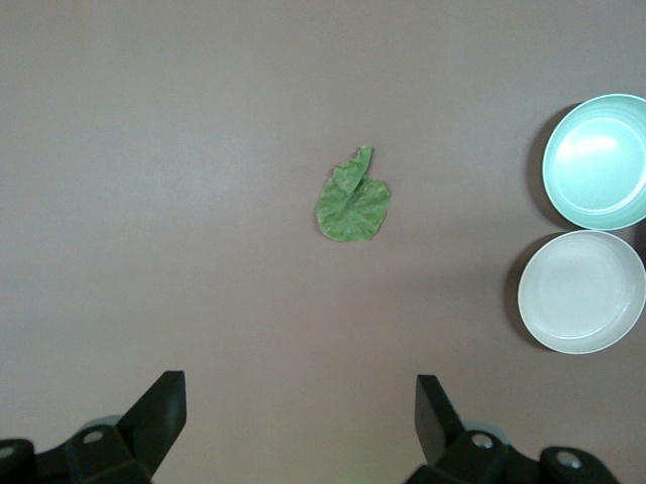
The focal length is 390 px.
How far away from the viewer does the beige plate seen at <582, 292> sit in mm? Reply in plain English.
Answer: About 617 mm.
I want the one farther from the camera, the surface at <475, 448> or the lettuce seen at <352, 202>. Reply in plain English.
Answer: The lettuce seen at <352, 202> is deeper.
Would you say the surface at <198, 269> lies more than 500 mm from where the camera is? (Y/N)
Answer: Y.
Is it the case that the surface at <391, 226> is closer to the camera than the surface at <140, 410>? (Y/N)
Answer: N.
depth from camera for the surface at <614, 52>
Give it in mm. Reply in plain English.
Answer: 577 mm from the camera.
Tell me how far into the scene the surface at <613, 118> sits, measured from the camera. Give it in mm. Reply in plain English.
Answer: Somewhere near 581 mm.
What's the spatial distance between the beige plate seen at <582, 292> and the lettuce seen at <352, 202> in mm? Reply in plain English.
Answer: 394 mm or so.
